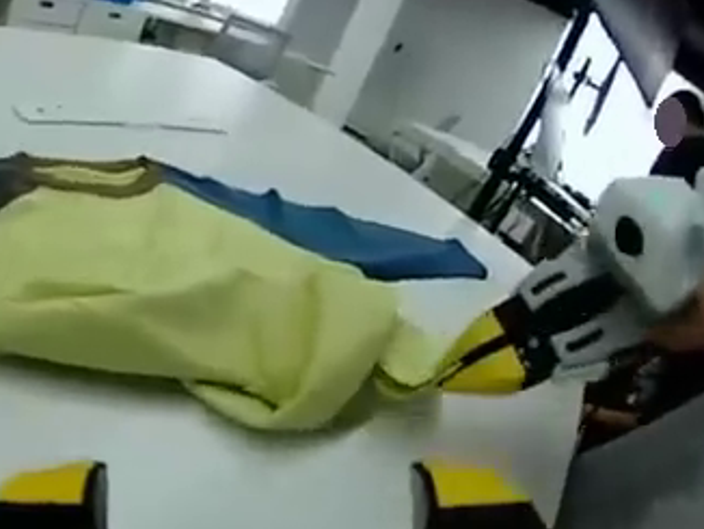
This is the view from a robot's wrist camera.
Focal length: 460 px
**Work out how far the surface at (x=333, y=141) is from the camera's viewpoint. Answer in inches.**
34.7 in

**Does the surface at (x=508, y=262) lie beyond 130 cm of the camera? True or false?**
false

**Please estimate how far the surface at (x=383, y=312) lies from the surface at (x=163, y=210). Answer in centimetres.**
19.7 cm

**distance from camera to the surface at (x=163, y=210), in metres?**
0.342 m

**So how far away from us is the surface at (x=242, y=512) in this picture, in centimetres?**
17.3 cm

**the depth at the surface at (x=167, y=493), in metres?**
0.161 m

